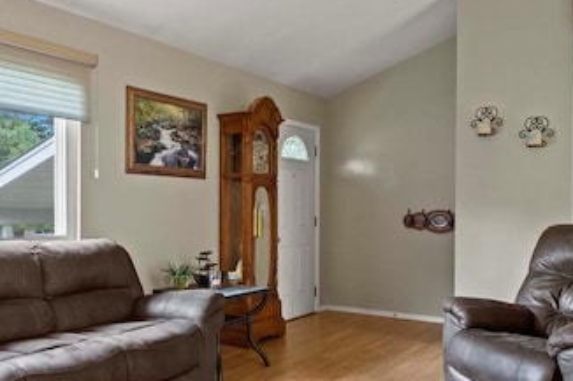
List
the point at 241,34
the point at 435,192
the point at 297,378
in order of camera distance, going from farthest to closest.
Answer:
the point at 435,192
the point at 241,34
the point at 297,378

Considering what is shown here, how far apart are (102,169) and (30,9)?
1.12m

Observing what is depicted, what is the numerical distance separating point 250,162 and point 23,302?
2.50 metres

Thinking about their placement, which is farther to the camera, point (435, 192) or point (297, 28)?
point (435, 192)

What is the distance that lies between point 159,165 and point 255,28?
4.52 feet

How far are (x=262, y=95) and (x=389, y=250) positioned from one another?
7.20 ft

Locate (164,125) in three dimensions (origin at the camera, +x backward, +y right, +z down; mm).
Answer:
(-4720, -966, -508)

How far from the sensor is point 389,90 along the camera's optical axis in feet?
22.0

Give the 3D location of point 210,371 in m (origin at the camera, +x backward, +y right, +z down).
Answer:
(-3.59, -0.47, 1.10)

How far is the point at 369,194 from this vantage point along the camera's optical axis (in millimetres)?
6800

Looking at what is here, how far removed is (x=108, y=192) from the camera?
13.8ft

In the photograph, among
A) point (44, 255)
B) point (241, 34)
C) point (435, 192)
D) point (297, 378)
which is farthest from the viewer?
point (435, 192)

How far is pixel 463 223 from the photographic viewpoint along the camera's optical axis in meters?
5.28

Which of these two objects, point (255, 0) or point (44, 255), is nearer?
point (44, 255)

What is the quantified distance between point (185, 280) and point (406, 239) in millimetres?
2831

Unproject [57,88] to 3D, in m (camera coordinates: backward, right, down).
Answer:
(-3.84, -1.48, -0.66)

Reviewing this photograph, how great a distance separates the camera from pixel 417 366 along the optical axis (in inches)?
179

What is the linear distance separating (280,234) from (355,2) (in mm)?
2395

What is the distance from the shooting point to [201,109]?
510cm

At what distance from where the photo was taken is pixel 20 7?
363 centimetres

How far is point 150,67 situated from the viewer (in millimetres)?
4608

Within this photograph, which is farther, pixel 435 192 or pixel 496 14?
pixel 435 192

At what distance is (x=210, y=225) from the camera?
205 inches
